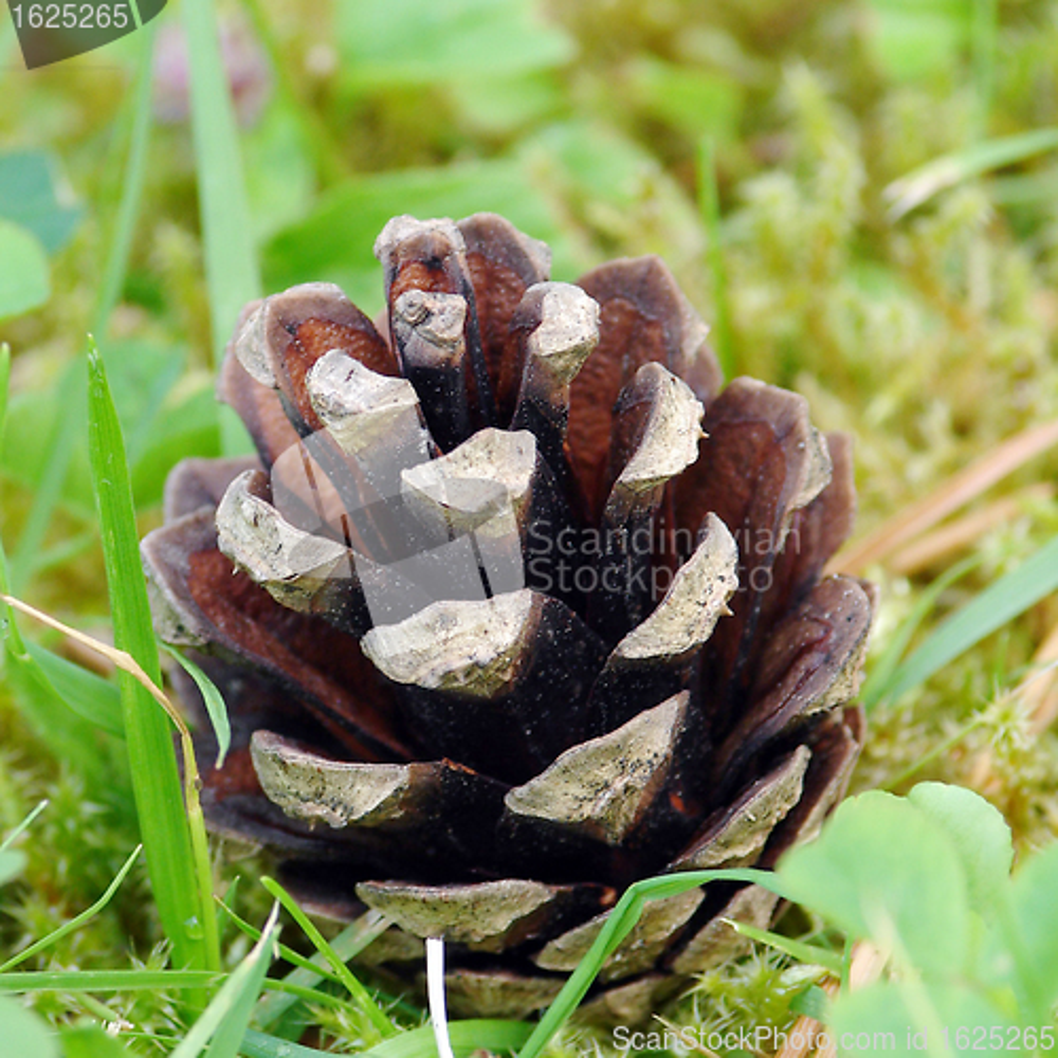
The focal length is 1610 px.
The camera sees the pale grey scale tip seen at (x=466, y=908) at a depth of 9.5 cm.
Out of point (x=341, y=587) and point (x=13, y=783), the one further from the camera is point (x=13, y=783).
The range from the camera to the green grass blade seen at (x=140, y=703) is 9.8 cm.
